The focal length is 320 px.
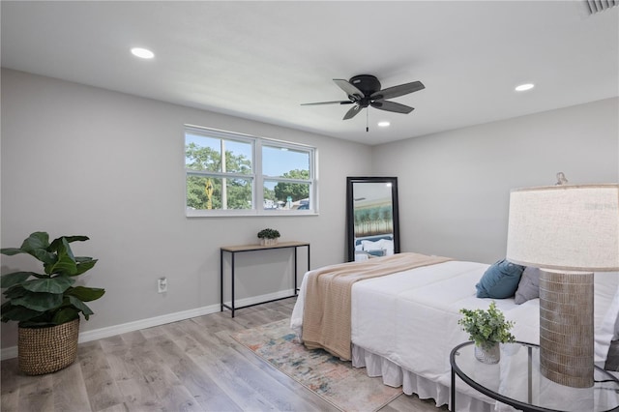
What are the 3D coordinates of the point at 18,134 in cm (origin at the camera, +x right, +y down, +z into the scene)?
(-256, -63, 278)

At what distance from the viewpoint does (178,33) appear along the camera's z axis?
2207 millimetres

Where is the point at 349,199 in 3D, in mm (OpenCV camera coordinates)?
(700, -110, 5504)

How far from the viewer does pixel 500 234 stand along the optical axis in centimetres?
432

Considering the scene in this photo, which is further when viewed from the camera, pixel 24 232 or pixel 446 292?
pixel 24 232

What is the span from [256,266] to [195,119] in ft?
6.75

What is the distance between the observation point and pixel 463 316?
189 cm

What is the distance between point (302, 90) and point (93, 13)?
5.92ft

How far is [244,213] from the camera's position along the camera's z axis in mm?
4293

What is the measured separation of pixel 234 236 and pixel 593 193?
3.70 m

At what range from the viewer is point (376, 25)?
212cm

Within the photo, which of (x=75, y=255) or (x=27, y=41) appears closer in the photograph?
(x=27, y=41)

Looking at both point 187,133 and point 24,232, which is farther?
point 187,133

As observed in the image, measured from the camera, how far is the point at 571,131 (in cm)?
379

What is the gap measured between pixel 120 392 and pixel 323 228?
348 centimetres

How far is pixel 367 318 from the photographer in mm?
2418

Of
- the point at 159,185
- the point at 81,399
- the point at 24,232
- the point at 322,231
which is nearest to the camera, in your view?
the point at 81,399

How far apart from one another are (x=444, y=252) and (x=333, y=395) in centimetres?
351

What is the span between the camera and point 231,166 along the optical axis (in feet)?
14.0

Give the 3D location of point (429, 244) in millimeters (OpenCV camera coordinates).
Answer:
(1984, 629, 5195)

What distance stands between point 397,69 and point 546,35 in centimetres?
106

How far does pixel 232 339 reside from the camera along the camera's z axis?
3.10 meters

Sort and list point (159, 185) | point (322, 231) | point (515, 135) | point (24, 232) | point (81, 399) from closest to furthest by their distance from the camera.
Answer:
point (81, 399) → point (24, 232) → point (159, 185) → point (515, 135) → point (322, 231)
